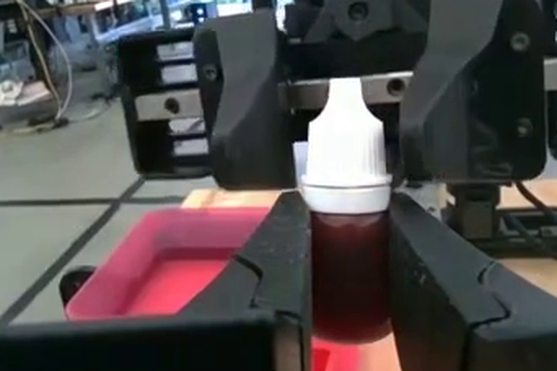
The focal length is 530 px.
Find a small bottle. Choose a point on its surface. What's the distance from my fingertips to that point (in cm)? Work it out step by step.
Where the fingertips would meet: pixel (348, 213), depth ≈ 11.0 cm
Small bottle: pixel (347, 191), depth ≈ 9.4 cm
Forward = object depth - fingertip depth = 9.4 - 11.0 = -1.6 cm
Right of the fingertips ≈ -0.1 cm
Down from the fingertips ≈ -0.7 cm
Distance = sqrt(forward^2 + right^2 + down^2) = sqrt((-1.6)^2 + (-0.1)^2 + (-0.7)^2) = 1.7 cm
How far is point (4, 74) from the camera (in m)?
4.603
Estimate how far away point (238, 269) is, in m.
0.073
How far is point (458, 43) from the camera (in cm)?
14.2
